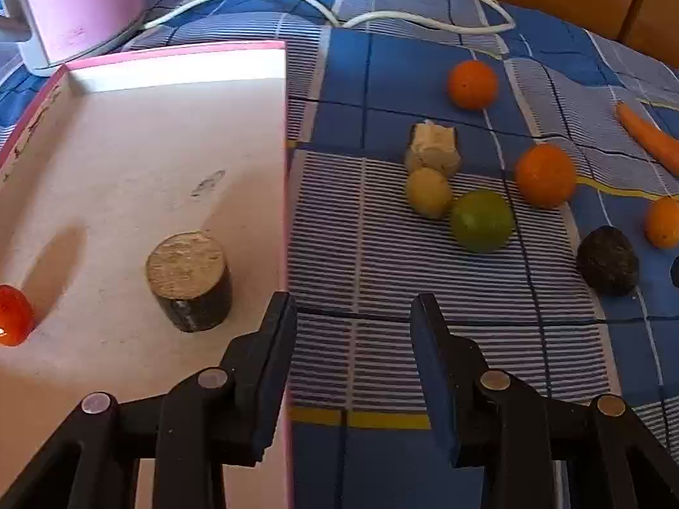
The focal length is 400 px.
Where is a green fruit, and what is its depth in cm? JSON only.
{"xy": [481, 217], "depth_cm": 18.9}
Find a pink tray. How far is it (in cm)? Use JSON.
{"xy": [130, 150], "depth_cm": 22.1}
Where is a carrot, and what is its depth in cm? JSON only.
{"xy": [663, 147], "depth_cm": 27.7}
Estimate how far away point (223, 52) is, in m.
0.256
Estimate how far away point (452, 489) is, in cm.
12.3
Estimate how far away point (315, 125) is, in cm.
25.7
